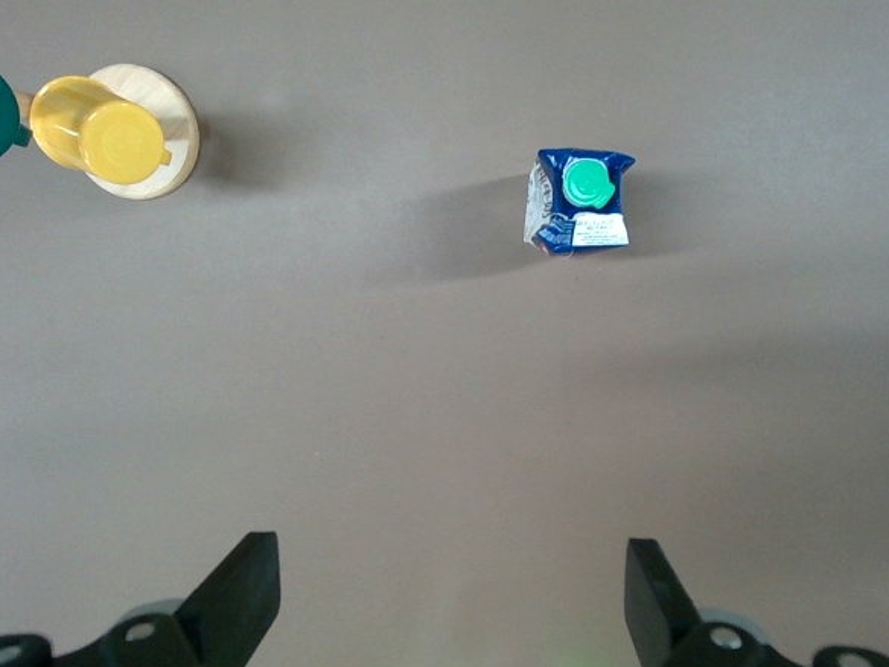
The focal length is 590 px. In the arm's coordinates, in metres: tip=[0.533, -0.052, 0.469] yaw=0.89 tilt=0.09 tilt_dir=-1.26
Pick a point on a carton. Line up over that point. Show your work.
Carton: at (577, 201)
Where the gripper would land: (501, 334)
Error right in the image ≈ 0.060 m
Error up in the image ≈ 0.120 m
Image right, in the arm's axes = (cos(yaw), sin(yaw)) = (cos(0.89), sin(0.89)) = (0.629, 0.777)
Image up, in the arm's axes = (-sin(yaw), cos(yaw)) = (-0.777, 0.629)
Move = error right × image right + error up × image up = 0.060 × (0.629, 0.777) + 0.120 × (-0.777, 0.629) = (-0.056, 0.122) m
Goal = tip + move = (0.533, -0.052) + (-0.056, 0.122) = (0.477, 0.070) m
Length of the move = √((-0.056)² + 0.122²) = 0.134 m
Lined up already (within 0.02 m)? 0.134 ≥ 0.02, so no
